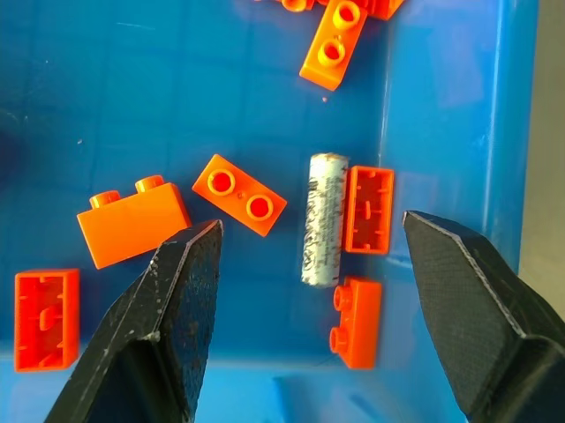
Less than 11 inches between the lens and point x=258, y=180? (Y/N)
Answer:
Y
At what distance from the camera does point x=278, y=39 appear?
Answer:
Depth: 5.2 inches.
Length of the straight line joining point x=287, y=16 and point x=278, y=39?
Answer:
The distance is about 0.4 inches.
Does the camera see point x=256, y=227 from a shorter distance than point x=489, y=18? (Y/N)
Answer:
N
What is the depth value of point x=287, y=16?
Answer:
Estimated at 5.2 inches.
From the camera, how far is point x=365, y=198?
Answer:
5.0 inches.
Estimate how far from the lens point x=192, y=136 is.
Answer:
5.1 inches, roughly.
